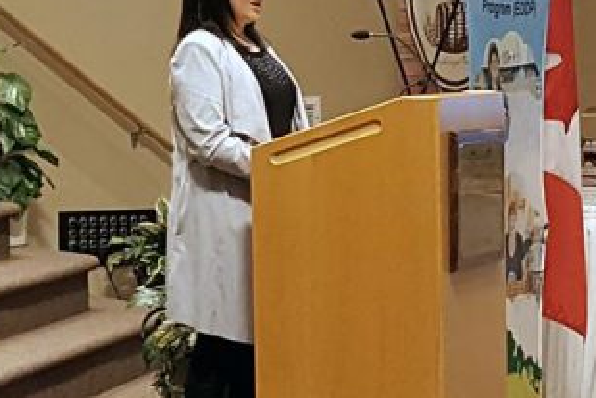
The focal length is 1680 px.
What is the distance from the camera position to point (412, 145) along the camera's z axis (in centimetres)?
383

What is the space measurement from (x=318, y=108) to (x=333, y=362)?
9.40 feet

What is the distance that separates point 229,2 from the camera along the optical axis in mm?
4141

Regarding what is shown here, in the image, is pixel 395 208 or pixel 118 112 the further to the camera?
pixel 118 112

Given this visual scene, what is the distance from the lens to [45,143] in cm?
629

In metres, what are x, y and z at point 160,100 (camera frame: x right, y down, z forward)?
(-0.53, -0.37, 6.45)

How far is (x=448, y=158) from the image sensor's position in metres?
3.84

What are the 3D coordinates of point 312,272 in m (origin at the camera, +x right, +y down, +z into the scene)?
(0.03, 0.17, 3.94)

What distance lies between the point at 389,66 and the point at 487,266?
2898 mm

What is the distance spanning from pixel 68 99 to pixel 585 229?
2.06 m

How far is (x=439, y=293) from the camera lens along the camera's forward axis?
3.82 m

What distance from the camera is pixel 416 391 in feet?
12.7

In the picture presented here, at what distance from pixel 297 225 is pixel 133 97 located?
2576mm

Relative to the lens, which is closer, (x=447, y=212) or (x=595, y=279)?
(x=447, y=212)

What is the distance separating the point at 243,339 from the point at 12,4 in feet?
8.25

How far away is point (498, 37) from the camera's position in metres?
4.66

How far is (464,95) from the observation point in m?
3.99

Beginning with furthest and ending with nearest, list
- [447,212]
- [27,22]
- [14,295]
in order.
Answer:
[27,22]
[14,295]
[447,212]

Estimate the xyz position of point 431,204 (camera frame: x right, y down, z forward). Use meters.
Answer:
(0.30, 0.01, 3.82)

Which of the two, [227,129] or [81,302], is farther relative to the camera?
[81,302]

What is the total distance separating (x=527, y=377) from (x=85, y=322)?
4.67 ft

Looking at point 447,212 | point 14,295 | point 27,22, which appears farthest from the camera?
point 27,22

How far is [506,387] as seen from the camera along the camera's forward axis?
4533 mm
